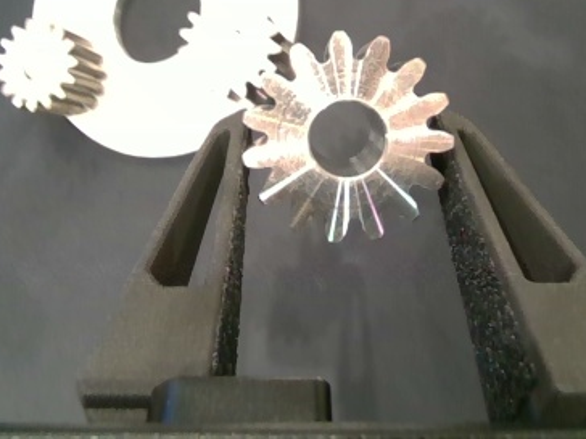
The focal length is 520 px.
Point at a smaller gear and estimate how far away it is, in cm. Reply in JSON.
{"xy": [49, 74], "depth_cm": 23.2}
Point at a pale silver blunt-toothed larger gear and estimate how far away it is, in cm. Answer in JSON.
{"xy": [335, 198], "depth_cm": 10.3}
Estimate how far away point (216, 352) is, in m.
0.068
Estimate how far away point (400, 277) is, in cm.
23.0
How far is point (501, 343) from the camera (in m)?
0.079
